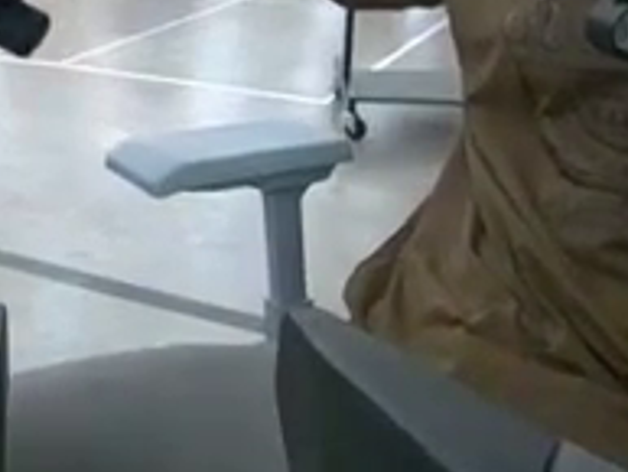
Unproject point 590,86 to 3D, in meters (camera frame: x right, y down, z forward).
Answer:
(0.145, -0.082, 0.621)

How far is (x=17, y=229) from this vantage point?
2.512 meters

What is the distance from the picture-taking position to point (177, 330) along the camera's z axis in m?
2.155

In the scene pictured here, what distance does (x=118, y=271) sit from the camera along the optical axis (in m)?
2.371

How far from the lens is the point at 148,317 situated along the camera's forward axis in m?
2.195

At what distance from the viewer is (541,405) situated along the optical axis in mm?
636

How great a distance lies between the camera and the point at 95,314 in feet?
7.151

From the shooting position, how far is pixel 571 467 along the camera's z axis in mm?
77

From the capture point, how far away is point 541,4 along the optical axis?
0.630 m

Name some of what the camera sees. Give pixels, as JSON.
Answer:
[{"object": "seated person", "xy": [597, 128]}]
